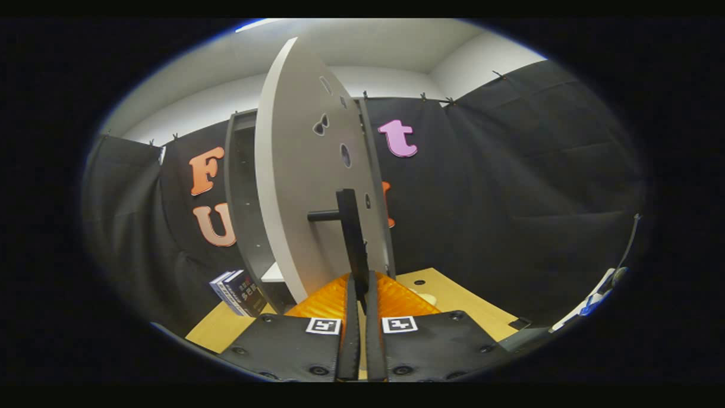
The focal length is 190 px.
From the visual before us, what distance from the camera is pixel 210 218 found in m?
0.980

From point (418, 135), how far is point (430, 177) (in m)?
0.311

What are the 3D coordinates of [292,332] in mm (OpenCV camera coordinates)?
(-32, 67, 66)

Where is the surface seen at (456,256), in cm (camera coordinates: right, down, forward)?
(59.8, 38.2, 110.0)

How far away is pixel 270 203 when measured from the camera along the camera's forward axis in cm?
11.5

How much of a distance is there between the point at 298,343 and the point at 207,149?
1.520m

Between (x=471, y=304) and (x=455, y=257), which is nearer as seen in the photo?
(x=471, y=304)

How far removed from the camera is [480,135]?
0.989m

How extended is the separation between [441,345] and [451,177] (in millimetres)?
1212

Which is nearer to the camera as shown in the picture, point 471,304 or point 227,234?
point 471,304

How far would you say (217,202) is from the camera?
1002mm

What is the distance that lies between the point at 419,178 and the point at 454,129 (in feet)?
1.691

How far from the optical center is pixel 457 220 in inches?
43.64

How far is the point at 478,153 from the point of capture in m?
1.019

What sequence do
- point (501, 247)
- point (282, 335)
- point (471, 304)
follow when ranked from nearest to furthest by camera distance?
1. point (282, 335)
2. point (471, 304)
3. point (501, 247)

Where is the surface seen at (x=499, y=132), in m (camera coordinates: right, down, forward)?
(0.808, -0.492, 0.867)

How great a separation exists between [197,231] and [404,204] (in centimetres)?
138.1

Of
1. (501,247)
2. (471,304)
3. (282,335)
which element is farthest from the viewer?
(501,247)

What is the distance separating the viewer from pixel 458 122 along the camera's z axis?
1.108 meters

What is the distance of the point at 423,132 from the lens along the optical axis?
1.117 metres

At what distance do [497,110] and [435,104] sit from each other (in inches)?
17.77

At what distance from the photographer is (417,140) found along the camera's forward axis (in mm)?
1111

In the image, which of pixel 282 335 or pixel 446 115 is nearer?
pixel 282 335
